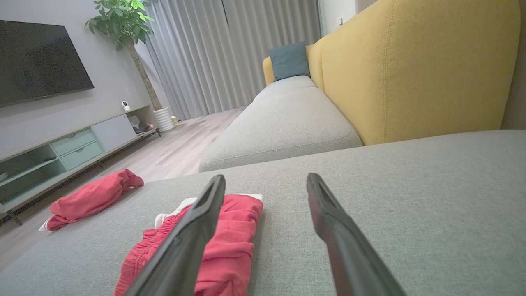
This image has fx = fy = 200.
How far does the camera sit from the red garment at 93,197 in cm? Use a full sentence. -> The scene depth at the red garment at 93,197 is 44.1 centimetres.
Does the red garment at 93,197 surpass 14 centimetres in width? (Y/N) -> N.
